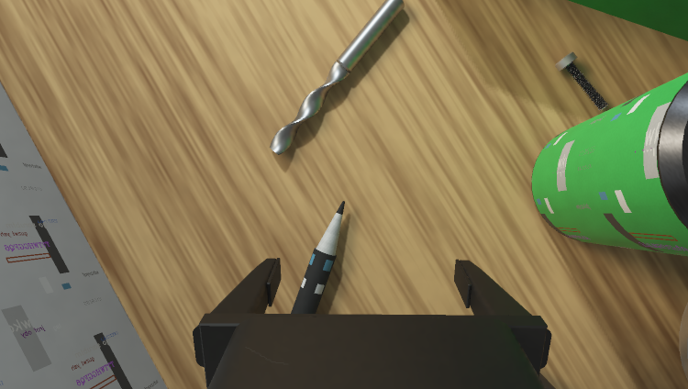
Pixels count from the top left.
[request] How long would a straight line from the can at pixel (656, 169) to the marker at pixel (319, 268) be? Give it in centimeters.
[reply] 16.3
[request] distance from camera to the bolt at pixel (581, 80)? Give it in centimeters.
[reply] 23.7
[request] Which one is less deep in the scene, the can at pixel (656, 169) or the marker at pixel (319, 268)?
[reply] can
